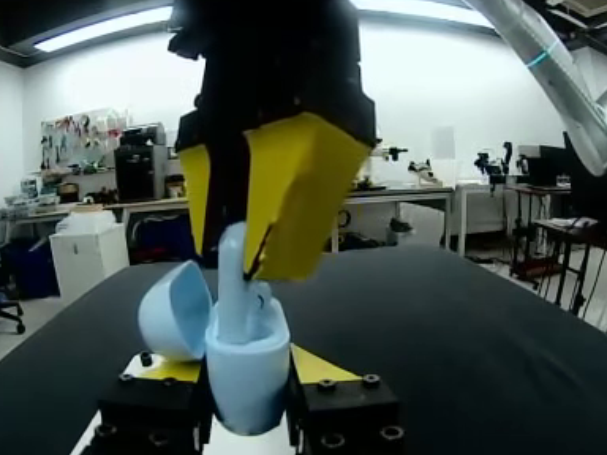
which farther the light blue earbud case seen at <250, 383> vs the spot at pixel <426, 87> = The spot at pixel <426, 87>.
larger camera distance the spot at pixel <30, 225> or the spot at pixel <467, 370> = The spot at pixel <30, 225>.
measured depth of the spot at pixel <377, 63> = 295 cm.
